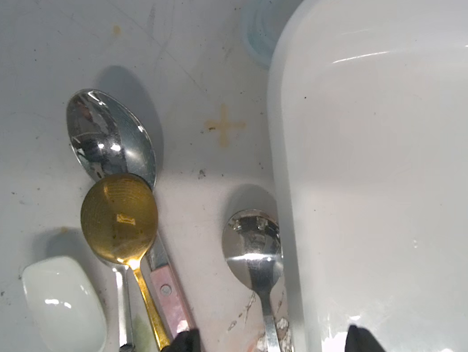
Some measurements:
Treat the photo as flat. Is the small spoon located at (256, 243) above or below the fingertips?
The small spoon located at (256, 243) appears above the fingertips in the photo.
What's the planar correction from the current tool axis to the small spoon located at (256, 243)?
Move 1.0 cm to the left and 2.1 cm down.
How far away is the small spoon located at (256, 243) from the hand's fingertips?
6.4 cm away.
